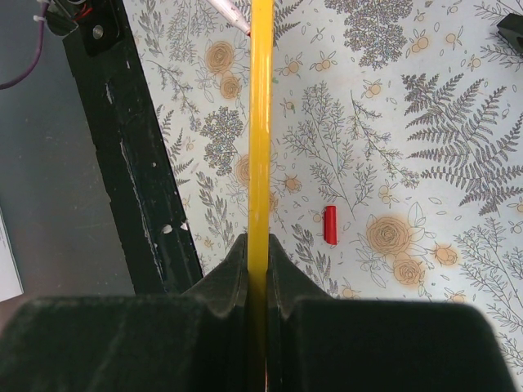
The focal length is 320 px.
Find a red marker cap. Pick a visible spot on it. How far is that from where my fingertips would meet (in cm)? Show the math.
Where the fingertips would meet: at (258, 241), depth: about 14.9 cm
Red marker cap: at (329, 216), depth: about 34.9 cm
Forward = object depth - fingertip depth = 34.9 - 14.9 = 20.0 cm
Right of the fingertips: about 7.5 cm
Down from the fingertips: about -0.1 cm
Straight-line distance = sqrt(forward^2 + right^2 + down^2) = sqrt(20.0^2 + 7.5^2 + (-0.1)^2) = 21.4 cm
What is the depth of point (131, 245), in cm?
46.5
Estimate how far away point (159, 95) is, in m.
0.43
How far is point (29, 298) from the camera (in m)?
0.56
